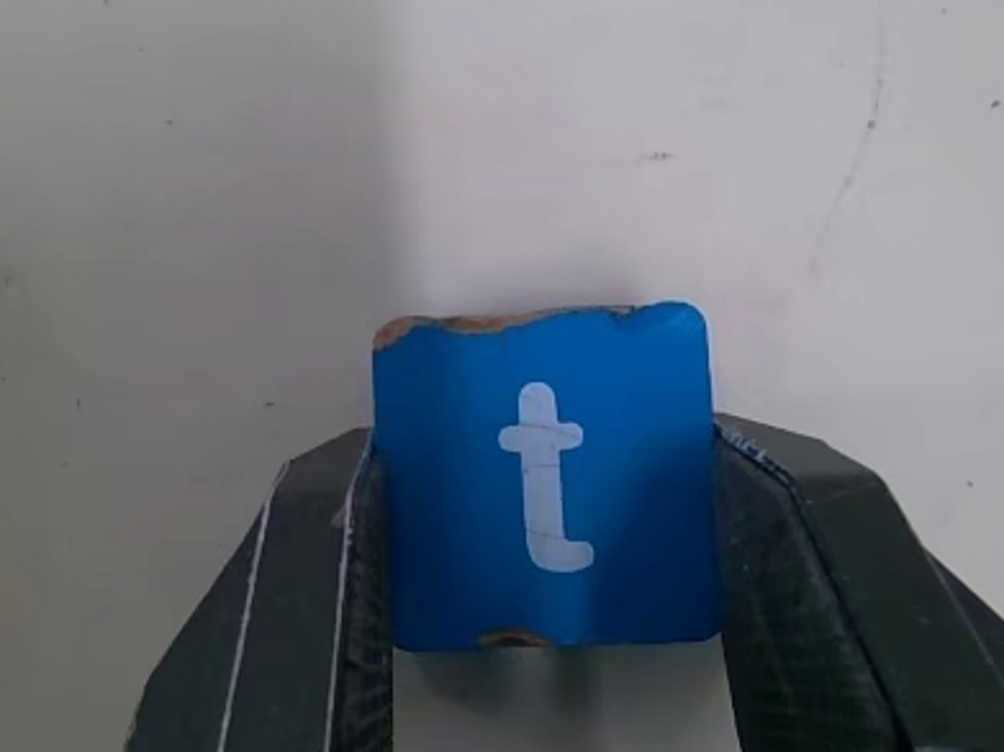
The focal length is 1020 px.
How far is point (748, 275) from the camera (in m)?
0.111
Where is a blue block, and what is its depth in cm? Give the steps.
Location: (548, 455)
Edges: (539, 317), (553, 642)
Apparent size = √((553 − 539)² + (642 − 317)²) = 325 px
Physical size ≈ 3.0 cm
Depth = focal length × physical size ÷ apparent size = 1020 × 3.0 ÷ 325 = 9.4 cm
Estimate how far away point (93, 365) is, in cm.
11.0
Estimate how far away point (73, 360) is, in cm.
11.0
